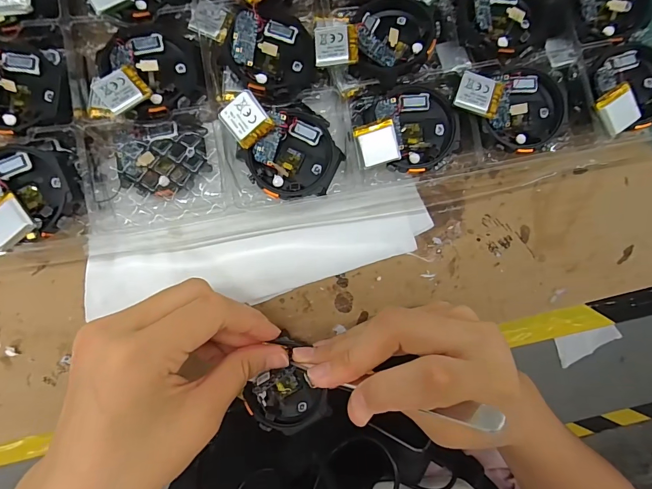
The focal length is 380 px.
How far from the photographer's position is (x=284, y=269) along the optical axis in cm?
23.6

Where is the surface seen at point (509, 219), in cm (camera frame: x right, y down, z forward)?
(11.9, -1.6, 24.7)

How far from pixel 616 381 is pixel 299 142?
1208 mm

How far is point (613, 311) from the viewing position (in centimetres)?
24.3

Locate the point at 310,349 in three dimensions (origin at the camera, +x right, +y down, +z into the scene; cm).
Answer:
(-0.9, 5.8, 20.8)

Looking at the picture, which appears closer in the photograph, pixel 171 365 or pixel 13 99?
pixel 171 365

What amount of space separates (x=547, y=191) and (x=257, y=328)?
20.5 cm

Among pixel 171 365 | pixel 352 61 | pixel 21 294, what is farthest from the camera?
pixel 21 294

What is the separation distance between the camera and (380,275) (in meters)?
0.24

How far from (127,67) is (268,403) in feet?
0.66

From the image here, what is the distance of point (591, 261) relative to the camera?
24.7cm

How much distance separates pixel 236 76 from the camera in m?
0.22

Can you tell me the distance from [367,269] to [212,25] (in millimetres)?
173

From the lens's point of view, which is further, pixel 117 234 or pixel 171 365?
pixel 117 234

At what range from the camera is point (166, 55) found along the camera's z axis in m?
0.22

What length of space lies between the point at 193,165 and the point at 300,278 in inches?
3.55

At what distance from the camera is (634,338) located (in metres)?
1.02

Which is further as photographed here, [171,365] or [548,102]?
[548,102]

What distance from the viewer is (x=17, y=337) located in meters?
0.23

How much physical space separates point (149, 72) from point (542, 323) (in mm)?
278

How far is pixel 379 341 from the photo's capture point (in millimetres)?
169

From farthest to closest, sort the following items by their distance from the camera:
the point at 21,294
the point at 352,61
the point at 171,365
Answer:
the point at 21,294
the point at 352,61
the point at 171,365

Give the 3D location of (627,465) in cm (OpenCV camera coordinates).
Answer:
(82.4, 60.3, 101.3)
